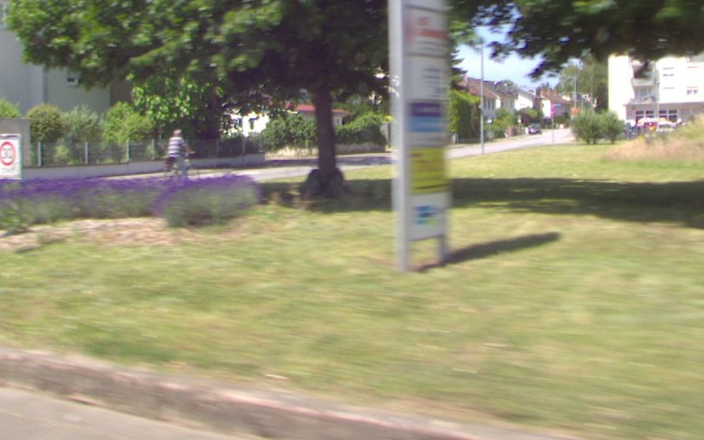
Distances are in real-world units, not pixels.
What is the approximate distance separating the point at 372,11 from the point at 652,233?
248 inches

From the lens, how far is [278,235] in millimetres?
10135

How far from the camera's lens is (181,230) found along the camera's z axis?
10.0 m

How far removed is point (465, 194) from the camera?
1586 centimetres

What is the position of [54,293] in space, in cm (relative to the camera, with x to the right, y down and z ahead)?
(-234, 56, 635)

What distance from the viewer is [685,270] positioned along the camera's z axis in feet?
22.7

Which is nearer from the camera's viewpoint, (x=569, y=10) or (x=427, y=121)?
(x=427, y=121)

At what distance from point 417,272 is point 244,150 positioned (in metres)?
35.7

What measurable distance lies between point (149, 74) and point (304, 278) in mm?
9482

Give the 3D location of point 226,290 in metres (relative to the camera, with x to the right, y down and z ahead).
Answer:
(-0.97, 0.52, 6.28)

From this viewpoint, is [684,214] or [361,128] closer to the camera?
[684,214]

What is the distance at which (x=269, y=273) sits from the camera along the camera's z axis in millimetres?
7085

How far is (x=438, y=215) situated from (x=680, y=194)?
33.6 feet

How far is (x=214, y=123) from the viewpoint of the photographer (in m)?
41.7

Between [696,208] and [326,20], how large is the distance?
630 centimetres

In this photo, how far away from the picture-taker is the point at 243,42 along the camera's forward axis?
11977 millimetres

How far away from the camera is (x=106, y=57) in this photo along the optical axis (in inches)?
559

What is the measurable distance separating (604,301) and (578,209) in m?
6.92

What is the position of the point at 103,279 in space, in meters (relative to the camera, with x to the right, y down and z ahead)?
(-2.11, 0.49, 6.88)

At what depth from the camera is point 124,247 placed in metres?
9.04

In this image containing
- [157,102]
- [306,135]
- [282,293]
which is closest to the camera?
[282,293]

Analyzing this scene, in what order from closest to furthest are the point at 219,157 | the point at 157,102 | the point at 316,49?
the point at 316,49 → the point at 157,102 → the point at 219,157

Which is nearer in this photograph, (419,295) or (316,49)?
(419,295)
